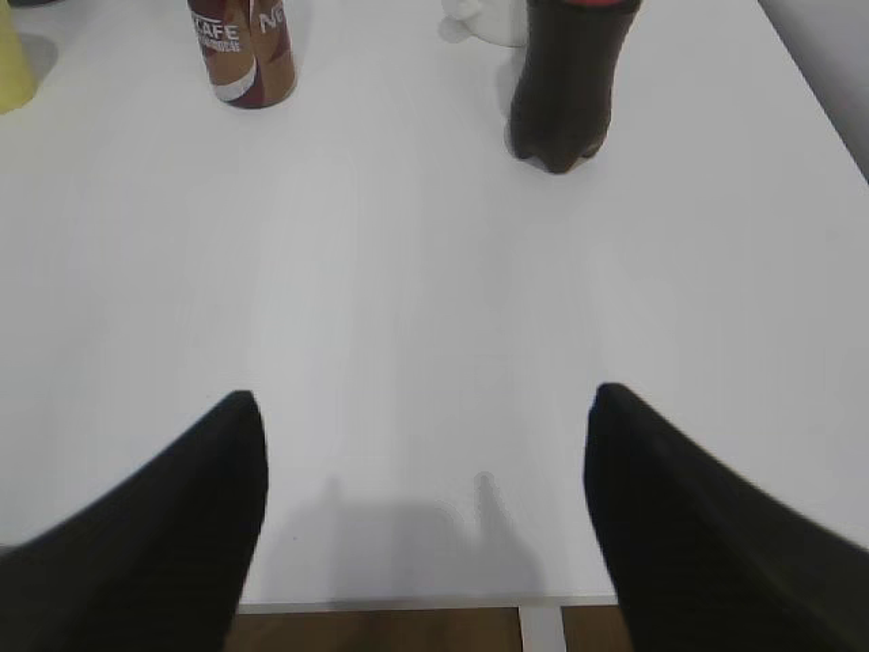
(1) How far should the hand move laterally to line up with the bottle at (560, 112)? Use inches. No need to be exact. Answer in JSON. Positive means right.
Solution: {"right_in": 3}
(2) Given the gripper's current pointing direction, how far ahead of the fingertips is the bottle at (560, 112)? Use inches. No need to be exact. Answer in JSON.
Solution: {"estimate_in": 11}
